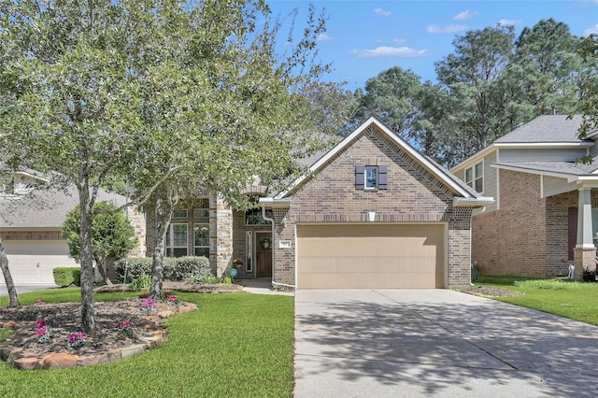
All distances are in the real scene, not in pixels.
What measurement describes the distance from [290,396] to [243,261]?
15.0 meters

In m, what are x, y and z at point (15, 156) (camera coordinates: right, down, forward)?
(-4.32, -0.65, 7.25)

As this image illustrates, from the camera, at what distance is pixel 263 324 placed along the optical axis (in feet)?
28.3

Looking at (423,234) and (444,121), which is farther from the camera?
(444,121)

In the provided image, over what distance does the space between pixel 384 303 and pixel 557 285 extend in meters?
6.70

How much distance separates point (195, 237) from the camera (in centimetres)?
2016

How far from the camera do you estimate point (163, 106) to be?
20.4 ft

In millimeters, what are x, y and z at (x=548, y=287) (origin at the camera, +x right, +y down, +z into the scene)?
(7851, 2774, 14945)

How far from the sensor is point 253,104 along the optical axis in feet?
30.7

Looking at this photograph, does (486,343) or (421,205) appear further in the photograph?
(421,205)

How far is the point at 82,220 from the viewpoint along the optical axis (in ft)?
23.5

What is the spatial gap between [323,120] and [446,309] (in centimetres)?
715

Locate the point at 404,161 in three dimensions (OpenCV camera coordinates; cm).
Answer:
(333, -120, 1507)

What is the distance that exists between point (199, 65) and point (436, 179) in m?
9.16

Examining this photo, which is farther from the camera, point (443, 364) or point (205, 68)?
point (205, 68)

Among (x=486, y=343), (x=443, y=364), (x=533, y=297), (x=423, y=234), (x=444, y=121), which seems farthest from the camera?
(x=444, y=121)

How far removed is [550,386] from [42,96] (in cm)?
680

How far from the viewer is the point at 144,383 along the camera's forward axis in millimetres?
5223

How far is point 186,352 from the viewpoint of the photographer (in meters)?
6.57

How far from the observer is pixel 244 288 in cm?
1602

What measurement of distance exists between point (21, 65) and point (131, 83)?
123 cm

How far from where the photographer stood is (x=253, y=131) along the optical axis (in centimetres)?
838

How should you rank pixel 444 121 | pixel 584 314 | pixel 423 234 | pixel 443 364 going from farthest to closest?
pixel 444 121, pixel 423 234, pixel 584 314, pixel 443 364
